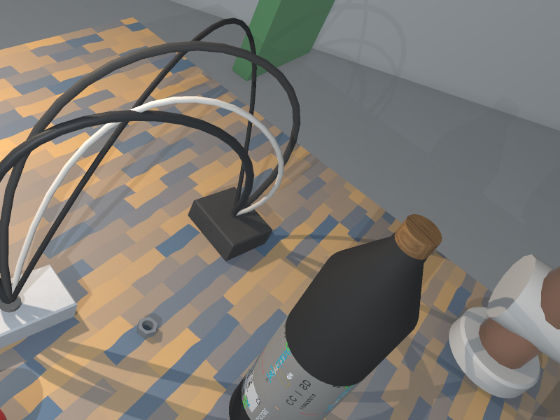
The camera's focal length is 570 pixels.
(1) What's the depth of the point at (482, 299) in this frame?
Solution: approx. 34.9 inches
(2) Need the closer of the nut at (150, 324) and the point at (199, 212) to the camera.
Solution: the nut at (150, 324)
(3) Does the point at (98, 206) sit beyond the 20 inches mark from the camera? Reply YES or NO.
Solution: YES
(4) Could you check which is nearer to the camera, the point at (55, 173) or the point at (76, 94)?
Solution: the point at (76, 94)
